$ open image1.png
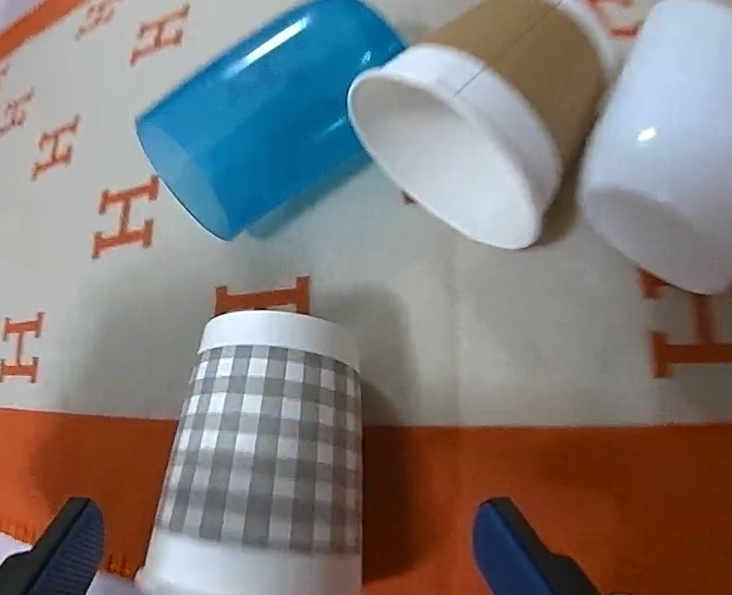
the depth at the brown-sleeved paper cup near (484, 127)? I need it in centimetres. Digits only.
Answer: 12.3
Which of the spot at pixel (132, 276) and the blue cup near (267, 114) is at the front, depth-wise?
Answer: blue cup near (267, 114)
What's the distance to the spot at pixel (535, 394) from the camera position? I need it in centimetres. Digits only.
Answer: 16.0
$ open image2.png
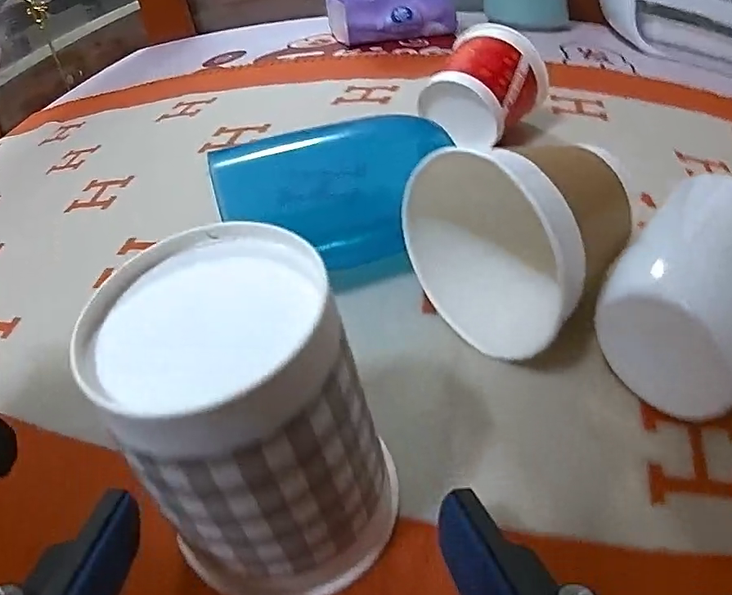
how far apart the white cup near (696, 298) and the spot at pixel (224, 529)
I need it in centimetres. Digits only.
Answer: 14.2
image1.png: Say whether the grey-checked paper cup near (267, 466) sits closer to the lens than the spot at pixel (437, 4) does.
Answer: yes
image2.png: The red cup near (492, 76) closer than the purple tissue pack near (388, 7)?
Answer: yes
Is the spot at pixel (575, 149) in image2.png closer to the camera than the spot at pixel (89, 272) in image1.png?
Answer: yes
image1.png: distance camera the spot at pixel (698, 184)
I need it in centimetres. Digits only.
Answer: 11.4
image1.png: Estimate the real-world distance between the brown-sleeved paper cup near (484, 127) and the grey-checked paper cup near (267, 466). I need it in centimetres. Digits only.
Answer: 10.4
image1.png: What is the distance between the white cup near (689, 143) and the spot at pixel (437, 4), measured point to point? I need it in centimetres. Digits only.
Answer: 15.6
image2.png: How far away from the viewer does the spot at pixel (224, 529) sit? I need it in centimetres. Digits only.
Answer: 9.3
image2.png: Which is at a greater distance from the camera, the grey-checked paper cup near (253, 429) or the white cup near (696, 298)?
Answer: white cup
